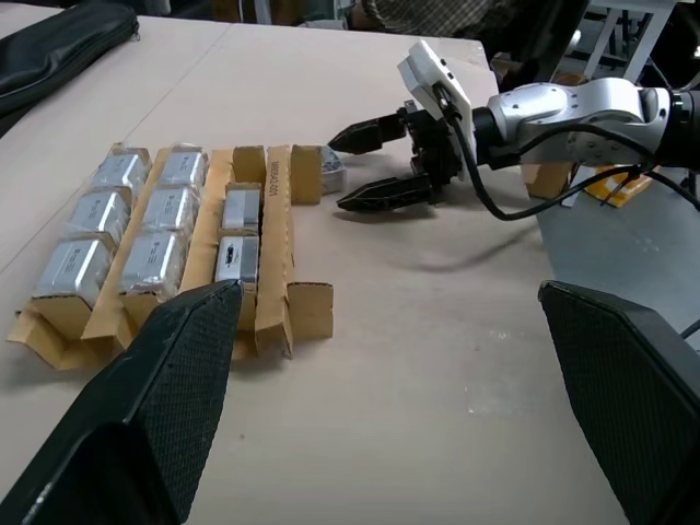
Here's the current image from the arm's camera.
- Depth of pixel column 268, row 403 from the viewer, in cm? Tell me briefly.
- Relative to the camera, pixel column 268, row 403 sits at a depth of 22.1 cm.
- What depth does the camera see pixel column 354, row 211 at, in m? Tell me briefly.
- The range from the camera to pixel column 354, row 211 is 0.341 m.
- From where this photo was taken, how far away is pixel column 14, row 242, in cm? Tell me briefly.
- Pixel column 14, row 242 appears at a camera distance of 29.8 cm.
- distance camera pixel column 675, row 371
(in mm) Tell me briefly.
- The estimated depth of pixel column 675, row 371 from the camera is 61 mm.
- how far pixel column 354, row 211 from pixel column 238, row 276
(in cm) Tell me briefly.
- Pixel column 354, row 211 and pixel column 238, row 276 are 13.8 cm apart.
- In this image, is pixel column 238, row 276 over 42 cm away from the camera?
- No
